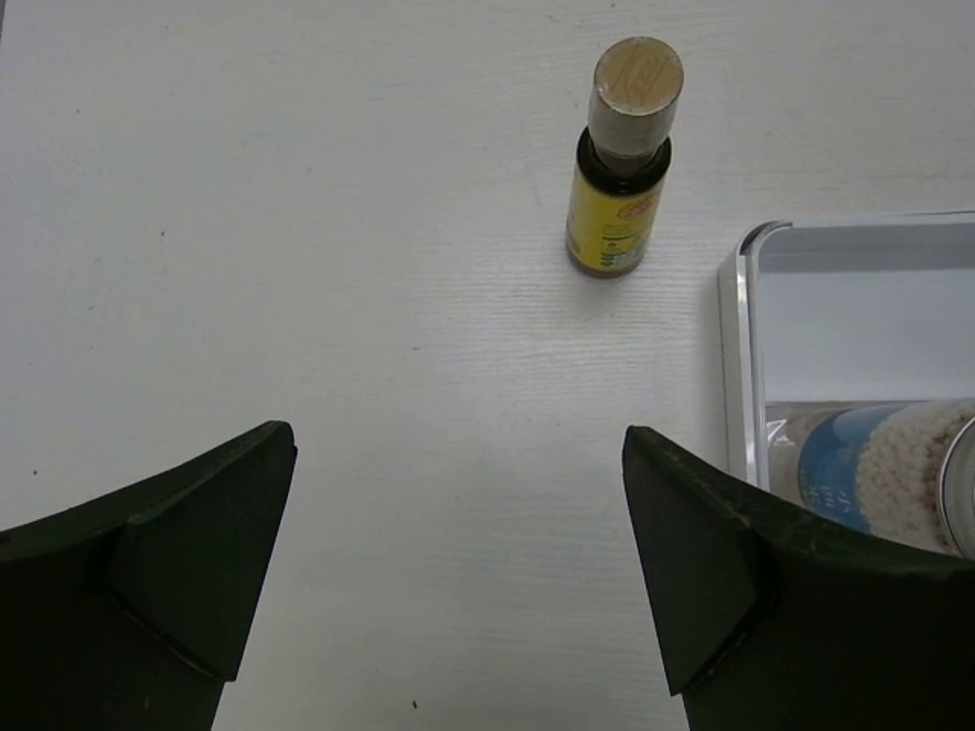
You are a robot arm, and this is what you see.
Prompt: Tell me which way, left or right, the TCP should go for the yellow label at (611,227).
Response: right

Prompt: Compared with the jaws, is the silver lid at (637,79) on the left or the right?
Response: right

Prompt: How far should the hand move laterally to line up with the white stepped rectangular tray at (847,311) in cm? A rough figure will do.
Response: right by 19

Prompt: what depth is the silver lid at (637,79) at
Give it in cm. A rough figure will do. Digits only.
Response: 19

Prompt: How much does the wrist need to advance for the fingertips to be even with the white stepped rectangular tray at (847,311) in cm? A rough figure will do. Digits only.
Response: 14

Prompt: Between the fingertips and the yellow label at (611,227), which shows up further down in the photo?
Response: the fingertips

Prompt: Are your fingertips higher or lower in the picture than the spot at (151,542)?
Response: higher

